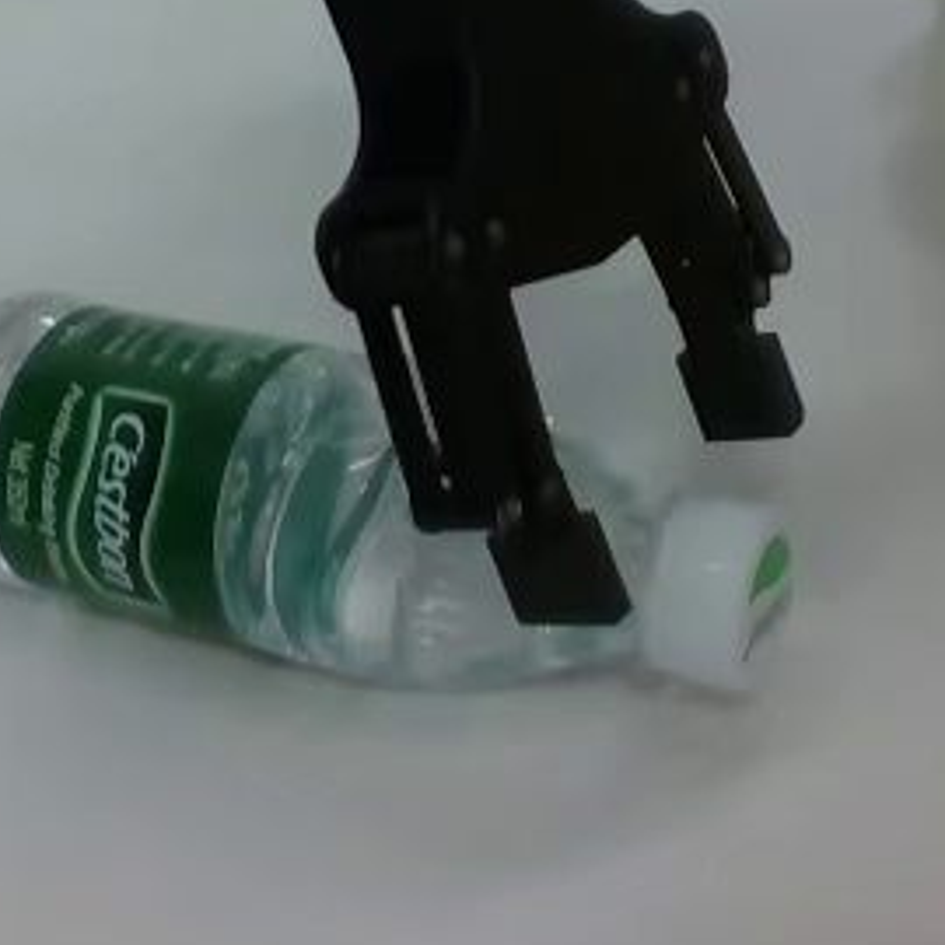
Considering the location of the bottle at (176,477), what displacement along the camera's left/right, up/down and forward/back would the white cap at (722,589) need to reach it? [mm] left 97, up 16, forward 33
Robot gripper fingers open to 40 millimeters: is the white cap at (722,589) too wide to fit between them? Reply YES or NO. NO.
